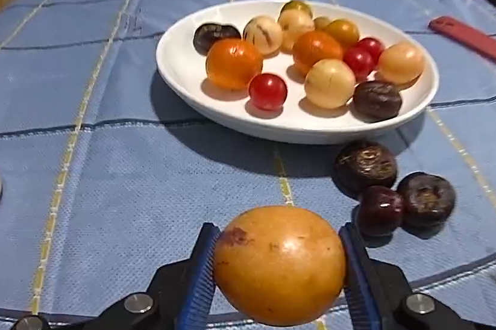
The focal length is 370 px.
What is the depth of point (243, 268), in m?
0.10
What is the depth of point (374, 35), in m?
0.40
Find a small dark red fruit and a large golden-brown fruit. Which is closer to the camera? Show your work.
Small dark red fruit: pixel (268, 90), depth ≈ 27.8 cm
Large golden-brown fruit: pixel (278, 258), depth ≈ 9.5 cm
Comparison: 9.5 < 27.8
Closer to the camera: large golden-brown fruit
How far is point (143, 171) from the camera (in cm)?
24.9
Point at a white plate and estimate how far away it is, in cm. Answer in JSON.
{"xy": [170, 51], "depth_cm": 31.9}
